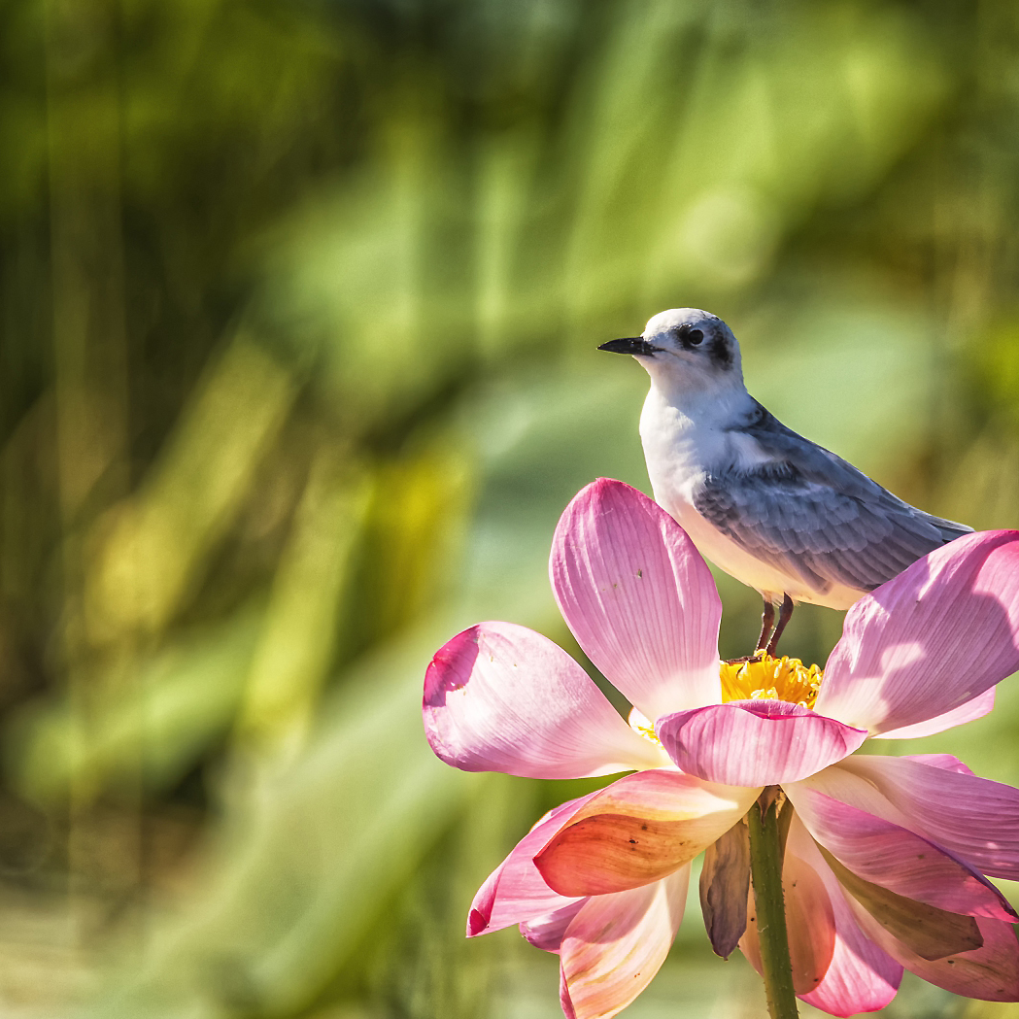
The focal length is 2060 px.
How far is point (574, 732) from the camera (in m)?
0.69
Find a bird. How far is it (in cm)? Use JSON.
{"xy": [781, 486], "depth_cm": 79.3}
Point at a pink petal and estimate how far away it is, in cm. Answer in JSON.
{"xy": [979, 819], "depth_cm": 68.7}
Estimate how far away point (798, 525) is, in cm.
78.5
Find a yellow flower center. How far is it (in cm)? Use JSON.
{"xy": [772, 680], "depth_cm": 78.8}
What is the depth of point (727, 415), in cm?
78.6
